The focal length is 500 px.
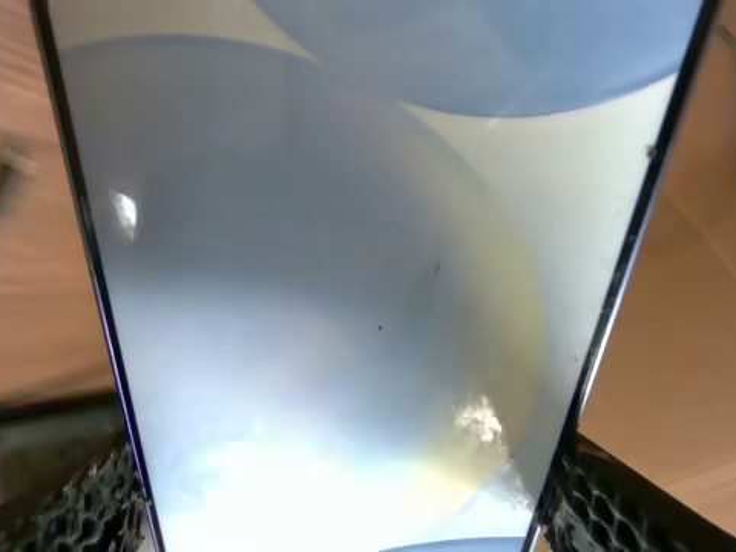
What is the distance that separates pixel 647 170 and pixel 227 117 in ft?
0.175

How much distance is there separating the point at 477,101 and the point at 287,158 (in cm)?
2.5

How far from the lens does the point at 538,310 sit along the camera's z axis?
7.3cm

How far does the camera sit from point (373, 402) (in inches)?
3.13

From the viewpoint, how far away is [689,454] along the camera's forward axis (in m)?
0.791

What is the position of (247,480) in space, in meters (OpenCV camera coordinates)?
(-0.021, 0.036, 0.086)

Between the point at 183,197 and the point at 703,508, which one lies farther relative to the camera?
the point at 703,508

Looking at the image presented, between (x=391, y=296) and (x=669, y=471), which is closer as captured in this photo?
(x=391, y=296)

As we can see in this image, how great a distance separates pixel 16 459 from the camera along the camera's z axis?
44.1 cm

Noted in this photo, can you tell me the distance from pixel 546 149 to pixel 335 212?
2.8 centimetres

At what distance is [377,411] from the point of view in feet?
0.263

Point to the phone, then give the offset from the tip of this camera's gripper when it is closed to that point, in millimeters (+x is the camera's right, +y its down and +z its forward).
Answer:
(354,276), offset (1, -34, -25)

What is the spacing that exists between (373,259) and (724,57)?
0.590 meters

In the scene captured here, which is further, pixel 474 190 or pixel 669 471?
pixel 669 471

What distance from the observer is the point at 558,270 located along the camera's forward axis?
7.1 cm

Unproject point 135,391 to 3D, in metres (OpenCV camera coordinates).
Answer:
(-0.036, 0.018, 0.077)

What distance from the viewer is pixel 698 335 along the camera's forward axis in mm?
793

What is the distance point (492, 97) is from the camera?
0.061 meters
